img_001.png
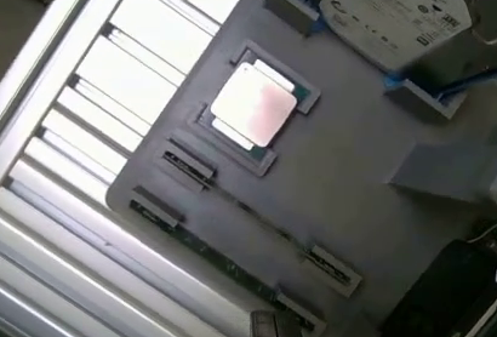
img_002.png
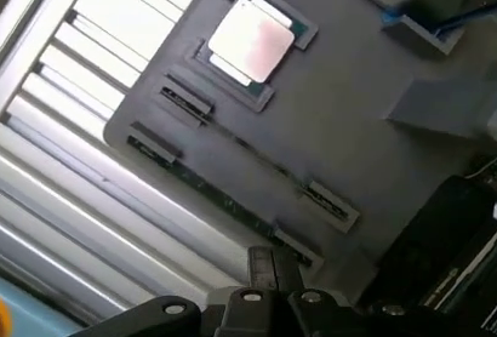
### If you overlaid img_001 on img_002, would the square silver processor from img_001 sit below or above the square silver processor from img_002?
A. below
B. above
A

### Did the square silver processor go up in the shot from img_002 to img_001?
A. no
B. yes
A

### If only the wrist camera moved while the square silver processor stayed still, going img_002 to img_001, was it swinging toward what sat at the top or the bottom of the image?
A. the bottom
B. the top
B

